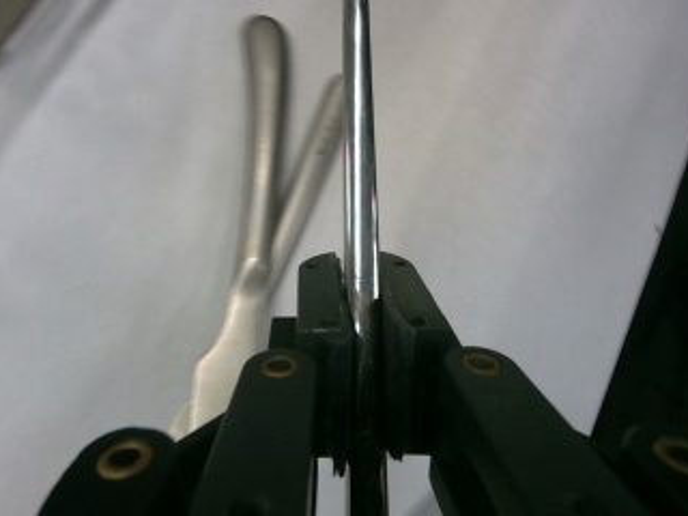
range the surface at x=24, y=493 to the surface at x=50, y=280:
2.7 inches
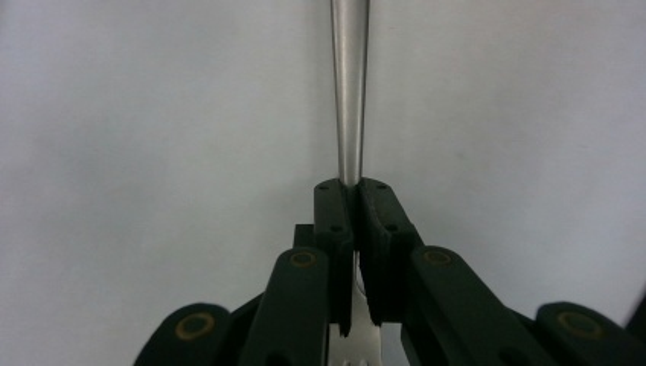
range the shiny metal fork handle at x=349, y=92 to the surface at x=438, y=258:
2.0 inches
